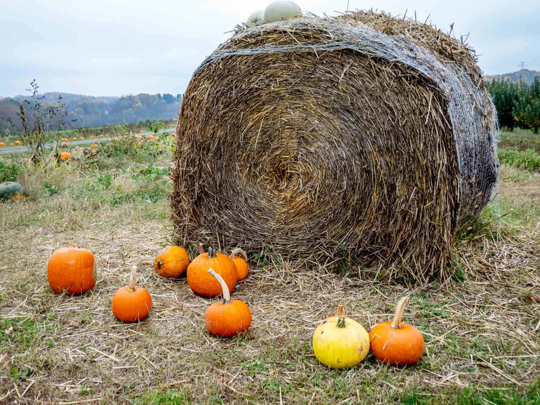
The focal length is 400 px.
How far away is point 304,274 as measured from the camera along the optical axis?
12.4 feet

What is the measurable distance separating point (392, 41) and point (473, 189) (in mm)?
1530

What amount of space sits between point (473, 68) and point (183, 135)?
122 inches

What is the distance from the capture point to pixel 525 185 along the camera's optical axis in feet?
23.2

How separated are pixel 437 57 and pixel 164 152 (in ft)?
26.1

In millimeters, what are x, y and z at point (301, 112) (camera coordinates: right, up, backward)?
(279, 810, -3618)

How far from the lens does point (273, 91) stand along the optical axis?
143 inches

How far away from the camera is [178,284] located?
12.1 feet

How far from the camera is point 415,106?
123 inches

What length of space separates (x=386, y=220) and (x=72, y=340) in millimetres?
2583

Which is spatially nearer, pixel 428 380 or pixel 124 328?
pixel 428 380

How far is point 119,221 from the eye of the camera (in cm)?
548

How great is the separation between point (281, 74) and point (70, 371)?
2765 millimetres

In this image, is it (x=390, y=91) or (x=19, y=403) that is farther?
(x=390, y=91)

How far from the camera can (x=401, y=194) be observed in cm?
332

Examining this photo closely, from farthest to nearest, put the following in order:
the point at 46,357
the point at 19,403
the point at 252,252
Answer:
the point at 252,252, the point at 46,357, the point at 19,403

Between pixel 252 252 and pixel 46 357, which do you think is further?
pixel 252 252

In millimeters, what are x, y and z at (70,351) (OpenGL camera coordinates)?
(-1286, -958, -2552)

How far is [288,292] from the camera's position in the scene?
3.51 m

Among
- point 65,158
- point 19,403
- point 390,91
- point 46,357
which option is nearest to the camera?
point 19,403

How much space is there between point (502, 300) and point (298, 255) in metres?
1.74

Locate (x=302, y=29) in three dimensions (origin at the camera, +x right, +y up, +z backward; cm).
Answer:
(27, 146, -341)

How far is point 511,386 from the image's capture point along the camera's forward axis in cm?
225
